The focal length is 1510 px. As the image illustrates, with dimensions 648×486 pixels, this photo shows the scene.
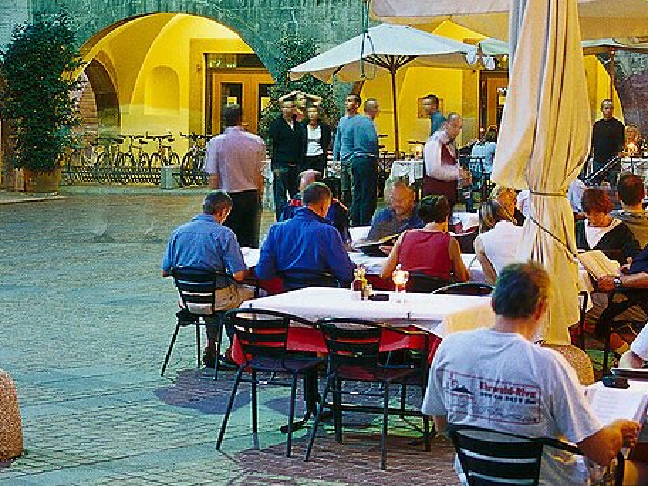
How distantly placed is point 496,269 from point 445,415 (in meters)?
3.79

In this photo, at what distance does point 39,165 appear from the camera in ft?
83.3

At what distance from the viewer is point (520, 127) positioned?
741 cm

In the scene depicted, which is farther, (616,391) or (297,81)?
(297,81)

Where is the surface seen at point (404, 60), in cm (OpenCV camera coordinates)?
(101, -231, 1917)

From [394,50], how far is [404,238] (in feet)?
25.9

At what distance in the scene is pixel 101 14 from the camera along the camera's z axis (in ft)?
81.6

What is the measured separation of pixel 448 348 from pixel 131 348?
5768 millimetres

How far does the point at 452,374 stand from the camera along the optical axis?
18.0ft

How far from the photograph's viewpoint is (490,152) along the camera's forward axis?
20378 mm

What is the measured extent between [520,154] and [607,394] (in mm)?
1803

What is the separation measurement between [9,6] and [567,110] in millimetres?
19055

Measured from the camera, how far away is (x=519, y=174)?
7465mm

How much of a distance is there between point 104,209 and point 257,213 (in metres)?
9.58

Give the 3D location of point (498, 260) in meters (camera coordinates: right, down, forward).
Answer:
(1.04, 0.10, 9.23)

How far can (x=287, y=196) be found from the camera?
17.5 meters

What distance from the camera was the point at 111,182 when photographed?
27.7 metres

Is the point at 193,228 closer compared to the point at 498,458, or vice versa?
the point at 498,458

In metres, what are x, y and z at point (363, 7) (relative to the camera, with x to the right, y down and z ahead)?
(0.59, -3.55, 22.78)

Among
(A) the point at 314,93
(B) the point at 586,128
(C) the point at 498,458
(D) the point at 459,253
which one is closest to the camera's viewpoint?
(C) the point at 498,458

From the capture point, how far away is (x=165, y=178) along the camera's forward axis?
2733 cm

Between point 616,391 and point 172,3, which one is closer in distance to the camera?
point 616,391

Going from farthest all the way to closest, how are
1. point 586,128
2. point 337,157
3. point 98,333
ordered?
point 337,157, point 98,333, point 586,128
